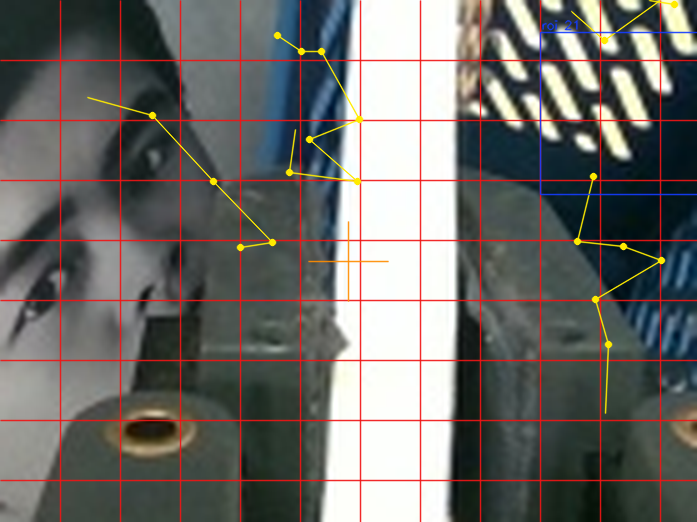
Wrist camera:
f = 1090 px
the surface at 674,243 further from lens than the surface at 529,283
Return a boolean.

True

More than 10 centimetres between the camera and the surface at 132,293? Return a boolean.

True

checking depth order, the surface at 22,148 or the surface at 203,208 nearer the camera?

I'd say the surface at 22,148.

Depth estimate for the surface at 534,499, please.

Its depth is about 7.8 centimetres.

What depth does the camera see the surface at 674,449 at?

Close to 7.1 centimetres.

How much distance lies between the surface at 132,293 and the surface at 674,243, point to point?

I'd say 15.2 centimetres.

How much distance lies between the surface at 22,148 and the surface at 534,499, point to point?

Roughly 14.2 centimetres.

